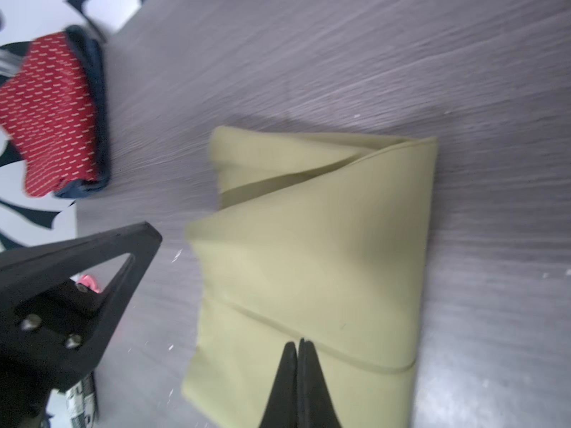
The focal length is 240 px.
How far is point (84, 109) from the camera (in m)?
0.39
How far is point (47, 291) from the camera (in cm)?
12.0
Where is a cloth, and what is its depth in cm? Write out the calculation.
Position in the image: (41, 106)
Edges: (24, 59), (69, 182)
Size in pixels = √((69 - 24)² + (182 - 59)²) = 131 px
True size ≈ 21.0 cm
Depth = focal length · true size / size in pixels = 240 · 21.0 / 131 = 38.5 cm
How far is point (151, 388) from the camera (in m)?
0.35
